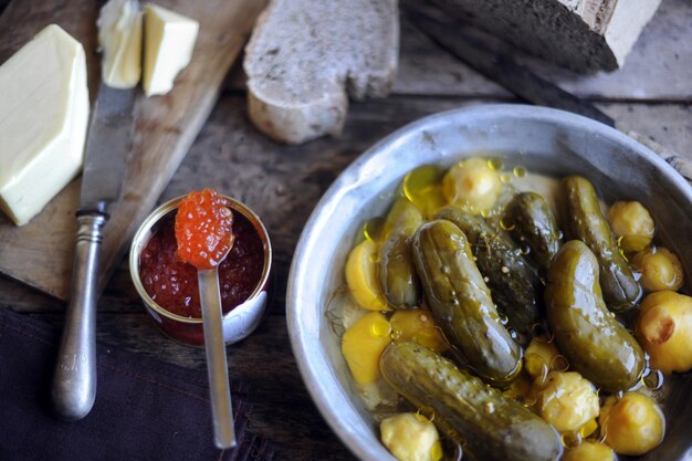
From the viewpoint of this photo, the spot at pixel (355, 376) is 56.5 centimeters away.
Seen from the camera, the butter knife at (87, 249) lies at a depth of 59.2 centimeters.
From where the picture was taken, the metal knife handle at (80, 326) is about 57.5 centimeters away.
